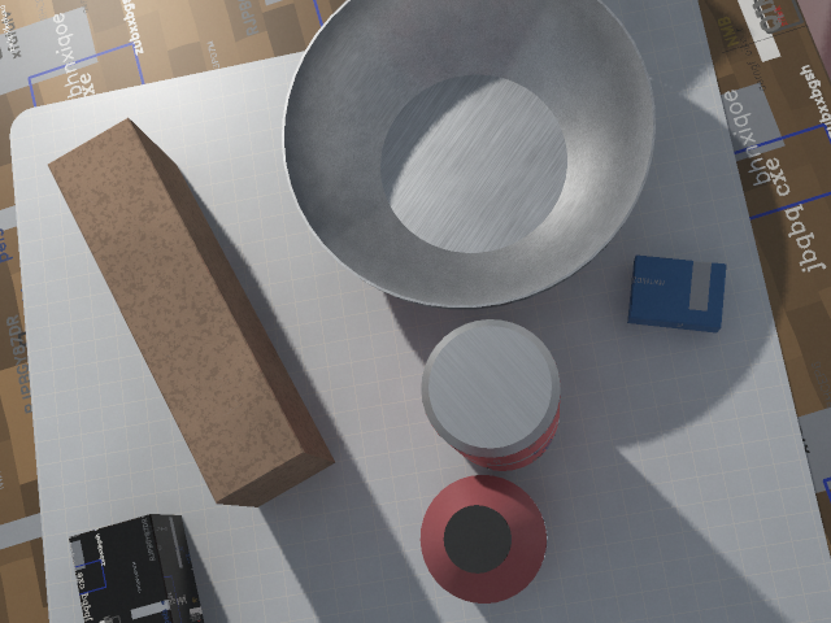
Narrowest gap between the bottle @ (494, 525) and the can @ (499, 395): 0.7 centimeters
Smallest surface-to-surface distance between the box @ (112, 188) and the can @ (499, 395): 6.8 centimeters
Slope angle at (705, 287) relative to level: 0 deg
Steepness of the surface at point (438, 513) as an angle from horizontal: 57 deg
